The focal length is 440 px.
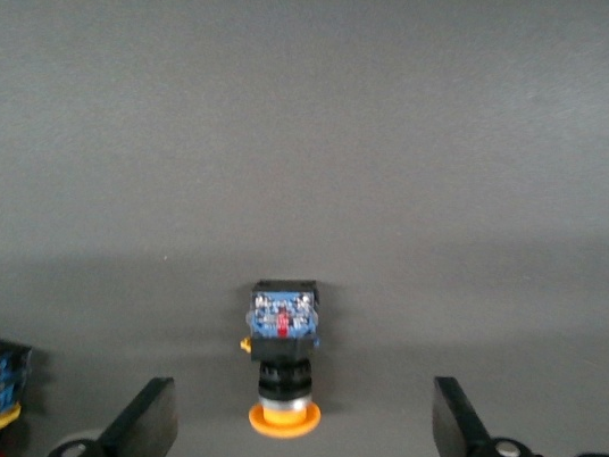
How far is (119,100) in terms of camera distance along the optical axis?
243 mm

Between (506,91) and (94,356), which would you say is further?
(94,356)

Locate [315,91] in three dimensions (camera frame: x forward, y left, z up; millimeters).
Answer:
(237, -6, 73)

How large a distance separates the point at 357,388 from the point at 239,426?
7.5cm

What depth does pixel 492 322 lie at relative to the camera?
0.25 metres

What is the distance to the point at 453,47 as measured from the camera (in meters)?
0.23

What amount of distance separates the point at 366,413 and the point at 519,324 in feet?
0.34

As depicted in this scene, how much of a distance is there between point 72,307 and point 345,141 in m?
0.18

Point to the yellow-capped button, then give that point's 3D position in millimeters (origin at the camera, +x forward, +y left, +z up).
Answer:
[284, 350], at (225, 10, -63)

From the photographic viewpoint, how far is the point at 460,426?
11.3cm

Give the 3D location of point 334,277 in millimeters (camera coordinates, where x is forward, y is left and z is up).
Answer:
(249, -17, -28)

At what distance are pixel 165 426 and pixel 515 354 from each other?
0.654ft

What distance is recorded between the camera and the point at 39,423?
268 millimetres

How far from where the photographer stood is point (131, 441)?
0.12 m

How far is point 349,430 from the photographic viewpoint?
260 millimetres

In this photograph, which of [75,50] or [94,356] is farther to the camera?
[94,356]

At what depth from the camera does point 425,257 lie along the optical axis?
24.5cm
